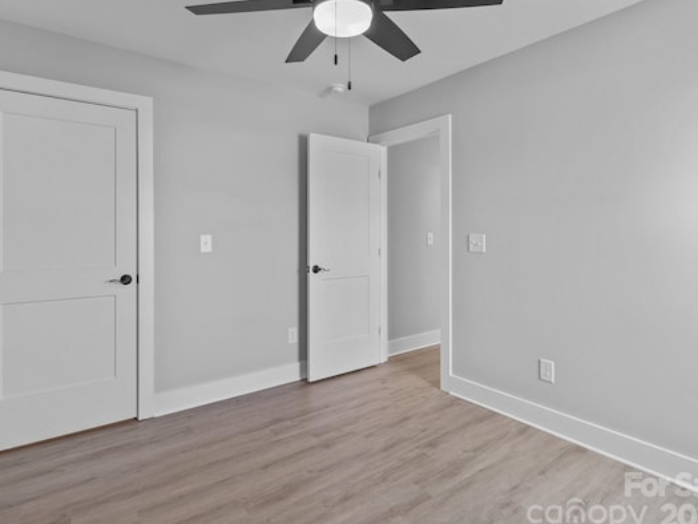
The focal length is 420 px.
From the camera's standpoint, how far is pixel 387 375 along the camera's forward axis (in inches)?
147

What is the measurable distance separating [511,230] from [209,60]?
238 centimetres

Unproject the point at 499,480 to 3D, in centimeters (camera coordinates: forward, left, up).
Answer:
(214, -75, -110)

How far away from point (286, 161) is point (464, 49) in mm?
1541

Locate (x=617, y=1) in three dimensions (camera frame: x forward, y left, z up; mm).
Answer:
(2263, -1395, 1352)

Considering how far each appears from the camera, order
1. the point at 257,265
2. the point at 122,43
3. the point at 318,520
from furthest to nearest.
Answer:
the point at 257,265
the point at 122,43
the point at 318,520

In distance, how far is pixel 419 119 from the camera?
11.6ft

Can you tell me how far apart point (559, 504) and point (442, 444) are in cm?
69

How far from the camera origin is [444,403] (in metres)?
3.11

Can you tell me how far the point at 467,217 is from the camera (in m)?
3.18

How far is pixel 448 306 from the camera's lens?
10.8 feet

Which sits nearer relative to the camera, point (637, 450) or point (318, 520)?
point (318, 520)

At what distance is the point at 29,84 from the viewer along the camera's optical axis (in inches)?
93.9

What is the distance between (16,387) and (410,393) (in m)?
2.59

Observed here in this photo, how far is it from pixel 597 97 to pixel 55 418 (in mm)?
3689

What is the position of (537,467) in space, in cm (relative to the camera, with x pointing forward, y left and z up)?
(227, -100, -109)

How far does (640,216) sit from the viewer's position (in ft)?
7.53

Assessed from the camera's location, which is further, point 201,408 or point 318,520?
point 201,408

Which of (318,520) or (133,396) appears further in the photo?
(133,396)

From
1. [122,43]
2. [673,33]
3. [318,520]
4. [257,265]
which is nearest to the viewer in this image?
[318,520]

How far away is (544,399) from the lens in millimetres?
2743

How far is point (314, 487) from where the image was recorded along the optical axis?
2.06 m

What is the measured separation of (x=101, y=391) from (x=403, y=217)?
3.12 meters
